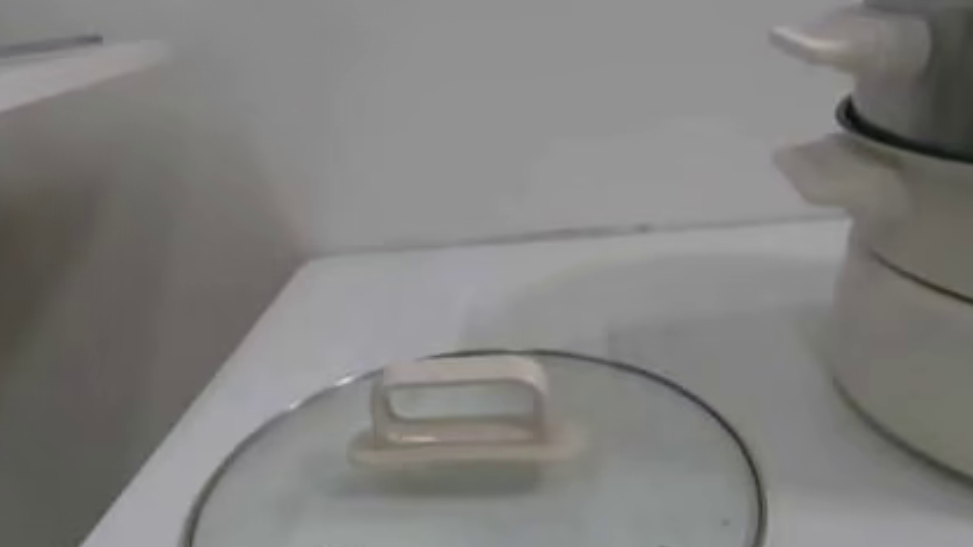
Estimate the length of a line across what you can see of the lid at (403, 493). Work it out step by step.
True span ≈ 28.8 cm
Edges: (202, 493), (761, 493)
Span in pixels = 761 - 202 = 559 px
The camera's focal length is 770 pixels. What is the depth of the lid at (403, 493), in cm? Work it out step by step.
Distance = focal length * true span / span in pixels = 770 * 28.8 / 559 = 39.7 cm
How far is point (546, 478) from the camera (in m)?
0.394
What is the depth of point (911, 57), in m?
0.307
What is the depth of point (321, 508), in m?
0.394
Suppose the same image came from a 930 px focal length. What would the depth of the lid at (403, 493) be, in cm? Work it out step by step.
Distance = focal length * true span / span in pixels = 930 * 28.8 / 559 = 47.9 cm
